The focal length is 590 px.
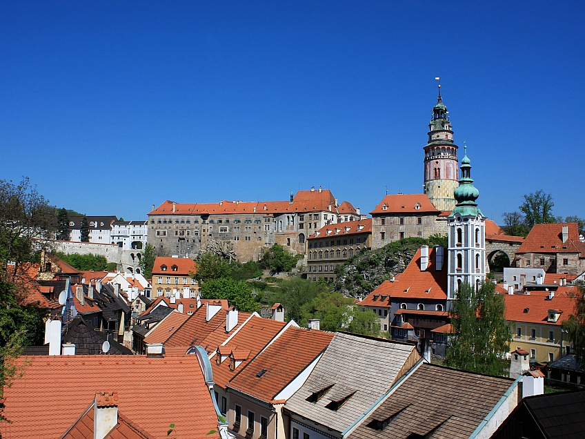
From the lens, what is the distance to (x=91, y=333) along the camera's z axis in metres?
23.7

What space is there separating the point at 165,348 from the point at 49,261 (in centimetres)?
2497

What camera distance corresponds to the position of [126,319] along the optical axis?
144 ft

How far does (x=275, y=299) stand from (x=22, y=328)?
200ft

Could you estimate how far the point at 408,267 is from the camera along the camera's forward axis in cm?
6112

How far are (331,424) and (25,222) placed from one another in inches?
1095

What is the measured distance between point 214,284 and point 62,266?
57.5 ft

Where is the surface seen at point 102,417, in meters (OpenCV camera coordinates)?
(-3.57, 3.73, 11.01)

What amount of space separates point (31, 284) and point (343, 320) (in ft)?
86.9

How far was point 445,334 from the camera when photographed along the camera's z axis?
47.0m

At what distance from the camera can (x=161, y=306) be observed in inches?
1802

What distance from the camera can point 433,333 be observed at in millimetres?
53031

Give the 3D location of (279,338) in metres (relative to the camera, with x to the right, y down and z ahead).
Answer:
(-0.53, 4.72, 23.27)

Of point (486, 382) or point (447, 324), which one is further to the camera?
point (447, 324)

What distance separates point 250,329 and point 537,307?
1212 inches

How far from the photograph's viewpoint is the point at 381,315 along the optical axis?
2397 inches

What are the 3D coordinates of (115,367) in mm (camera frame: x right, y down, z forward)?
(-4449, 3720, 14734)

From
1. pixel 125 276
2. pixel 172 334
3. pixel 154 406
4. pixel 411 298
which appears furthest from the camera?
pixel 125 276

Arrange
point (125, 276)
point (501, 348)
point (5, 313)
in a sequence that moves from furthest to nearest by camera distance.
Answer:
1. point (125, 276)
2. point (501, 348)
3. point (5, 313)

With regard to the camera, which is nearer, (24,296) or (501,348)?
(24,296)

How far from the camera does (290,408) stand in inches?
746

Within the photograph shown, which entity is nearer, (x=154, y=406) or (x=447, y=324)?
(x=154, y=406)

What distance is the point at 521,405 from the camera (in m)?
13.0
